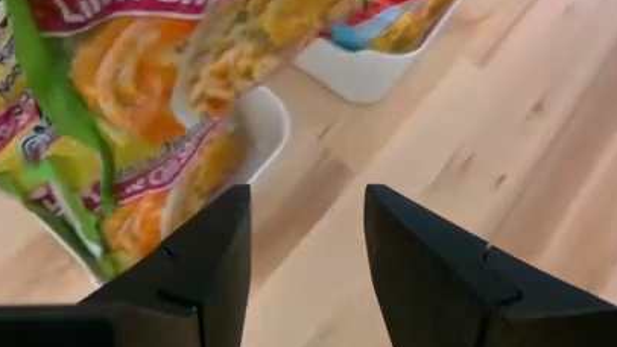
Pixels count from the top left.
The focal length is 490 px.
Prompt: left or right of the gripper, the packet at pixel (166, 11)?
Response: left

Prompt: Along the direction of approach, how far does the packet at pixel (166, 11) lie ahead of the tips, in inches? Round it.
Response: 2

